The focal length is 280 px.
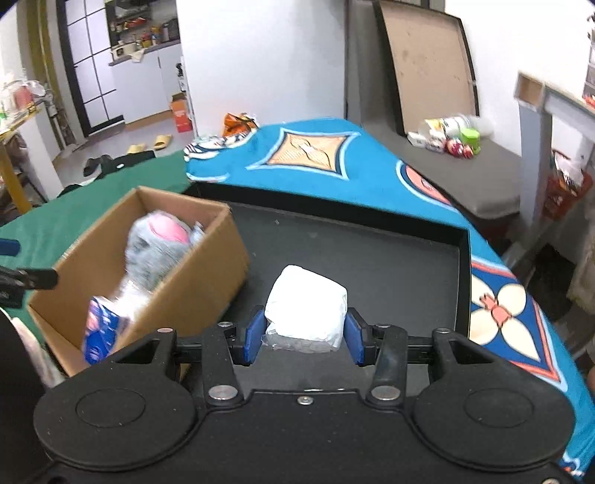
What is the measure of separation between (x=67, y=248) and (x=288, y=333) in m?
0.514

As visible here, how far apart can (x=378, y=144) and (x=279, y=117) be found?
1.160 m

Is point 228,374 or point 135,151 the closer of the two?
point 228,374

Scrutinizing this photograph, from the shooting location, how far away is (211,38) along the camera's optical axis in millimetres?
1081

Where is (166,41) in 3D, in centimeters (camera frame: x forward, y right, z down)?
(185.8, -133.9, -195.7)

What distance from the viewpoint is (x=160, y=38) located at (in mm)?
1846

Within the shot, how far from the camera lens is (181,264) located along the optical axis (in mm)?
200

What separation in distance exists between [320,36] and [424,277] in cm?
154.1

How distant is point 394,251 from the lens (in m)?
0.322

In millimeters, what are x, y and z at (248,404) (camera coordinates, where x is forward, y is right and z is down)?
(54, -13, 35)

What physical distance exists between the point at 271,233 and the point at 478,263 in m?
0.272

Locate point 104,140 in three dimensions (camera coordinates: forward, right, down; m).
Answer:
(2.107, -2.042, -1.071)

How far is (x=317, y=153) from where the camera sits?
1.709ft

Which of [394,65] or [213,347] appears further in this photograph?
[394,65]

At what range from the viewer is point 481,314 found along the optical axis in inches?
9.87

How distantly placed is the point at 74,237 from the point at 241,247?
0.406m

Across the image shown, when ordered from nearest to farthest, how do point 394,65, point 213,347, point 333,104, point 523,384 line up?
point 523,384
point 213,347
point 394,65
point 333,104

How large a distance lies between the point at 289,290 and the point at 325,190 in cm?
32.5

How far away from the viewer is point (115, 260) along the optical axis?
0.282 m

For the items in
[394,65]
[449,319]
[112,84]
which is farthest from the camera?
[112,84]

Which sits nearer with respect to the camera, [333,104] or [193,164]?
[193,164]

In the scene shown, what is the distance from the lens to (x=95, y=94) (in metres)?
2.027

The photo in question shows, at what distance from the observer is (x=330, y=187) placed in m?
0.439
